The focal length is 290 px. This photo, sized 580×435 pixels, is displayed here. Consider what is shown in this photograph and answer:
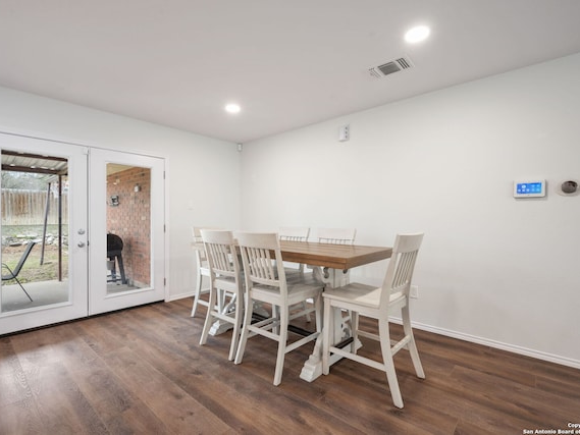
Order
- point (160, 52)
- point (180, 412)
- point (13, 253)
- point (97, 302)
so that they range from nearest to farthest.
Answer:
1. point (180, 412)
2. point (160, 52)
3. point (13, 253)
4. point (97, 302)

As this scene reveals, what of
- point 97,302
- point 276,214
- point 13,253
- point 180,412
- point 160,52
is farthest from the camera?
point 276,214

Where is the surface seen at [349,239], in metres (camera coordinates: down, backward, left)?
(0.24, -3.07, -0.62)

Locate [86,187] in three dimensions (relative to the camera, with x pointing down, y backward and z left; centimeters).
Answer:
(-34, -328, 234)

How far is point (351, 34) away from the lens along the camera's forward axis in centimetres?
206

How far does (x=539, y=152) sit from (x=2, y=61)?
14.8 ft

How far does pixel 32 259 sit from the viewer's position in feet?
9.77

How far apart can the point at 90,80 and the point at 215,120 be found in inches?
57.0

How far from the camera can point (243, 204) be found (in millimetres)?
5047

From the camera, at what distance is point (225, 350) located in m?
2.55

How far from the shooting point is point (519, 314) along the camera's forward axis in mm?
2547

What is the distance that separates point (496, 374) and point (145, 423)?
8.01ft

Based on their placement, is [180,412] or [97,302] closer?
[180,412]

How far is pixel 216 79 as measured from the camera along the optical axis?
271cm

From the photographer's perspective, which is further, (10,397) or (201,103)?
(201,103)

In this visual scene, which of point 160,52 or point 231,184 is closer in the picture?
point 160,52

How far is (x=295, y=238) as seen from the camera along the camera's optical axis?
3610mm

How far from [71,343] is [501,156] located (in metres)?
4.28

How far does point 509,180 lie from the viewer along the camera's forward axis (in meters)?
2.60

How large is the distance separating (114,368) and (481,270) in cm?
326

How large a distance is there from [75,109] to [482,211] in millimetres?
4386

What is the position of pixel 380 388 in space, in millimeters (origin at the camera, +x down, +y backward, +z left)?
(1172, -1997, -620)

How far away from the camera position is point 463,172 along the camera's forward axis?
2829 millimetres
